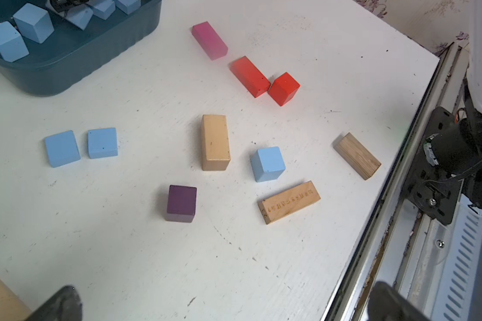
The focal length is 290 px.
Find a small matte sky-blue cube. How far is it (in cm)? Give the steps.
Location: (267, 160)
Opposite edges: (252, 168), (283, 160)
Apparent size = sqrt((283 - 252)^2 + (168 - 160)^2) = 32 px
Actual size ≈ 3.9 cm
Distance from the camera = focal length * actual size / apparent size = 290 * 3.9 / 32 = 35.3 cm
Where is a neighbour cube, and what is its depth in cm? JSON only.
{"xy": [181, 212], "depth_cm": 30.0}
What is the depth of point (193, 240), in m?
0.316
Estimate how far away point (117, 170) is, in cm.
33.4
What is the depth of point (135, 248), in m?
0.300
